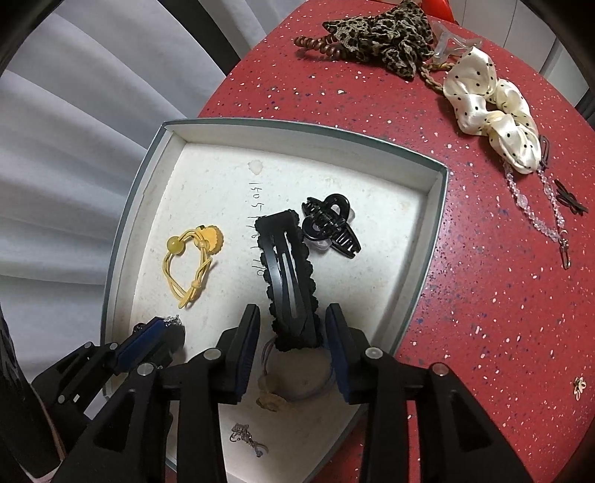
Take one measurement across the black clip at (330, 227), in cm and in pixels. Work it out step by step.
True size ≈ 2.3 cm
Edge pixels: (304, 234), (348, 223)
Size in pixels = sqrt((348 - 304)^2 + (234 - 223)^2) = 45 px
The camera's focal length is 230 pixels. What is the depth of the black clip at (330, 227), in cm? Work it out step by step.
Distance = focal length * true size / size in pixels = 230 * 2.3 / 45 = 11.8 cm
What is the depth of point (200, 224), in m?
0.160
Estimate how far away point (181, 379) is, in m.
0.068
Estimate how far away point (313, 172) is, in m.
0.139
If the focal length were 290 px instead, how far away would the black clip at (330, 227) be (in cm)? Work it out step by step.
Distance = focal length * true size / size in pixels = 290 * 2.3 / 45 = 14.8 cm
